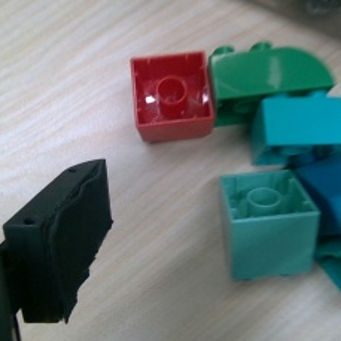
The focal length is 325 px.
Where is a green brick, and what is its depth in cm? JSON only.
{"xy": [270, 76], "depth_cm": 12.6}
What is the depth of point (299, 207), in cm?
12.3
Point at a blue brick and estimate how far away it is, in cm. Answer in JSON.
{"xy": [334, 188], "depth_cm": 11.9}
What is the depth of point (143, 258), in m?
0.138
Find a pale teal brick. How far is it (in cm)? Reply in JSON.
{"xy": [268, 222], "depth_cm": 11.4}
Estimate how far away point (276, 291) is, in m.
0.136
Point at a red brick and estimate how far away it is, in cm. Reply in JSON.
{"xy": [173, 97], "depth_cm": 14.1}
